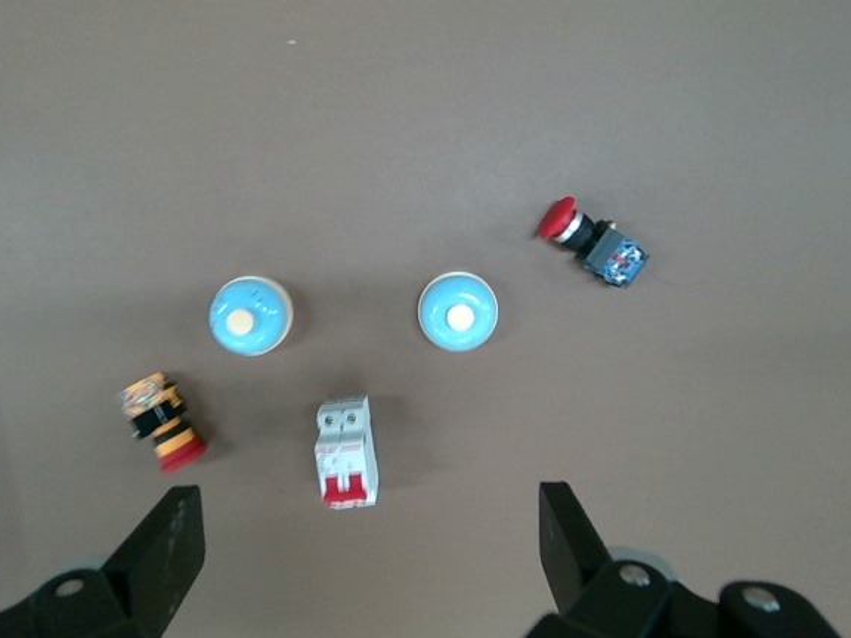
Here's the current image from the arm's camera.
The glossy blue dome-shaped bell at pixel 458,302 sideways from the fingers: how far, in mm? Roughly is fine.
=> 51 mm right
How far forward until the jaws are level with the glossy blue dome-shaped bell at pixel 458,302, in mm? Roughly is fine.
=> 269 mm
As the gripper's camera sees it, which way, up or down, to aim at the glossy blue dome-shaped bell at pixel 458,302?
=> Up
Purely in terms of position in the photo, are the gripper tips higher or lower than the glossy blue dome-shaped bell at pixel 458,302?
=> Lower
